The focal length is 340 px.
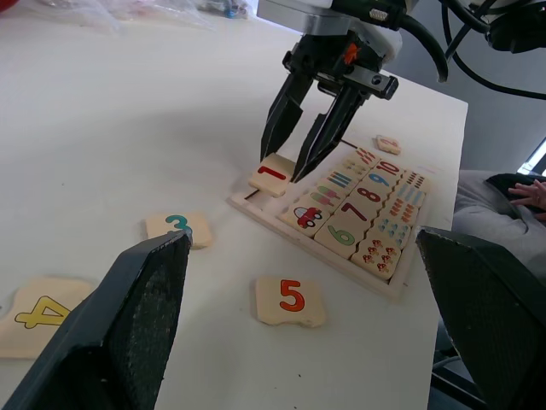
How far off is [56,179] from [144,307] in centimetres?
18.1

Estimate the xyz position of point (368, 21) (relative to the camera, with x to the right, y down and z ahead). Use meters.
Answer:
(0.045, -0.088, 0.158)

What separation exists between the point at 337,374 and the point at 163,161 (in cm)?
18.9

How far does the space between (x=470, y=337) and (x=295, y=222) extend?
161 mm

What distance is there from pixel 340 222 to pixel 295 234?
41 mm

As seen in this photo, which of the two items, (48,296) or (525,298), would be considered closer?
(525,298)

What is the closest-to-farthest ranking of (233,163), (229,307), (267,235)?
(229,307)
(267,235)
(233,163)

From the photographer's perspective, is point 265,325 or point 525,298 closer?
point 525,298

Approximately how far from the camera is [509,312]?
0.064 m

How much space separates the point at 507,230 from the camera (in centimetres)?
85.0

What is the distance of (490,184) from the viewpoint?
40.14 inches

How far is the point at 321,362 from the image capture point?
0.160 m

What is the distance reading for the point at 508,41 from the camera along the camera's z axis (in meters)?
0.288

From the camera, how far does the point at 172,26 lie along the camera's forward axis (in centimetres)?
57.7

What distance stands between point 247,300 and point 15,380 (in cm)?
9.8

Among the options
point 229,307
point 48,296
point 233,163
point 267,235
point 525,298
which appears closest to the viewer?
point 525,298

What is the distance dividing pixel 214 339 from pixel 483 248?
12.0 cm

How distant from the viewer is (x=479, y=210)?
3.021 ft

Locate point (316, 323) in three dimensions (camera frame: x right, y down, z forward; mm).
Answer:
(21, 60, 174)

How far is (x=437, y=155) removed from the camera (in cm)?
43.0

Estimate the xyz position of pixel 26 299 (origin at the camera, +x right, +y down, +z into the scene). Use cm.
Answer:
(-10.5, 3.9, 14.0)

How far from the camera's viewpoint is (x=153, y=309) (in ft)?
0.237

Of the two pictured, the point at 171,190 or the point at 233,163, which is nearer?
the point at 171,190
